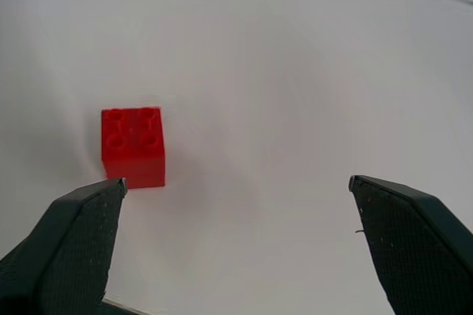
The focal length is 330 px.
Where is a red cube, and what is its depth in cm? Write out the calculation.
Pixel: (133, 146)
Edges: (101, 149), (165, 146)
Span in the image = √((165 - 101)² + (149 - 146)²) = 64 px
Real span ≈ 2.8 cm
Depth = focal length · real span / span in the image = 330 · 2.8 / 64 = 14.4 cm
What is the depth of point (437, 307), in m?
0.065
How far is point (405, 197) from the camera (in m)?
0.075
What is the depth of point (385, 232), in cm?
8.3
